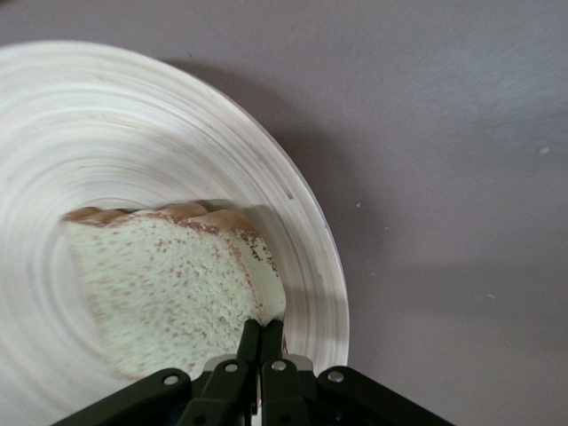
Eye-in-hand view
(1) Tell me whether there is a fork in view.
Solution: No, there isn't.
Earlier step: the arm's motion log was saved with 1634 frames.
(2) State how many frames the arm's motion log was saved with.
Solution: 1634 frames
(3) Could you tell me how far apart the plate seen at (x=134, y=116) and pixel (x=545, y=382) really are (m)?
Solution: 0.285 m
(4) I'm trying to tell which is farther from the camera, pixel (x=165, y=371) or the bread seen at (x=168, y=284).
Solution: The bread seen at (x=168, y=284)
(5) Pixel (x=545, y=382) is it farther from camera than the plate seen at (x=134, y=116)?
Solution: Yes
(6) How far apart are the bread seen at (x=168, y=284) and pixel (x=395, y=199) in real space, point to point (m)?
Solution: 0.136 m
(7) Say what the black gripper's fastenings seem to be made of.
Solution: The fastenings look like metal screws or bolts.
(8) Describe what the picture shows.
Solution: A black gripper reaches toward a slice of bread lying on a round, pale plate with a swirled pattern, set on a plain greyish surface.
